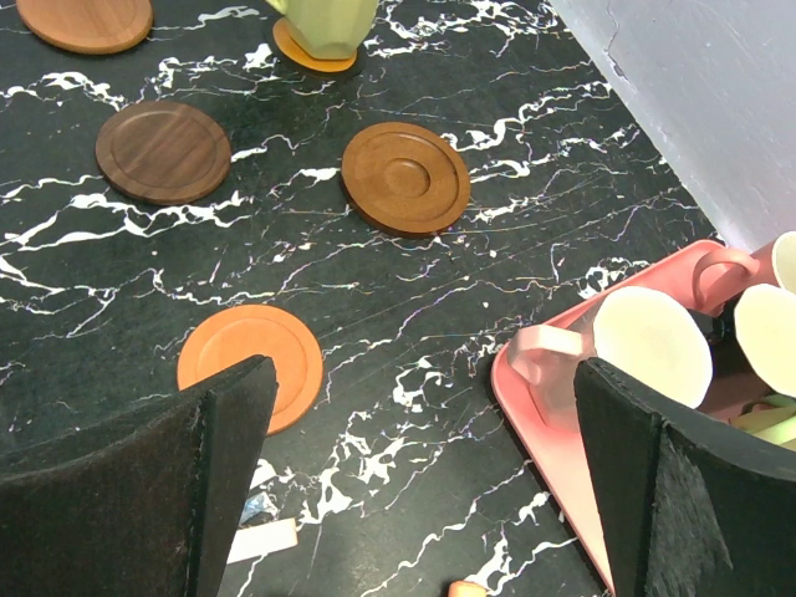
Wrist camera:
- how much further forward from the jaw tips to the dark brown coaster near 161,149
[A] 19.1 in
[B] 10.1 in
[C] 35.9 in
[D] 67.5 in
- [B] 10.1 in
- need to line the fingers up with the yellow-green mug near 330,37, which way, left or right?
[A] right
[B] left
- [B] left
- Along the gripper's axis, how far is the pink tray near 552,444 ahead of the jaws?
[A] 1.2 in
[B] 3.7 in
[C] 2.1 in
[D] 6.3 in
- [B] 3.7 in
- In which direction and by how much should the end effector translate sideways to align with the dark brown coaster near 161,149?
[A] right: 7.9 in
[B] left: 7.9 in
- [B] left: 7.9 in
- depth from camera for the yellow-green mug near 330,37
[A] 17.3 in
[B] 71.4 in
[C] 35.2 in
- [A] 17.3 in
- How far apart are the fingertips and the orange coaster near 249,330?
[A] 9.7 in
[B] 4.6 in
- [A] 9.7 in
- For the pink tray, what's the left/right correction for the gripper?
[A] left: 3.4 in
[B] right: 3.4 in
- [B] right: 3.4 in
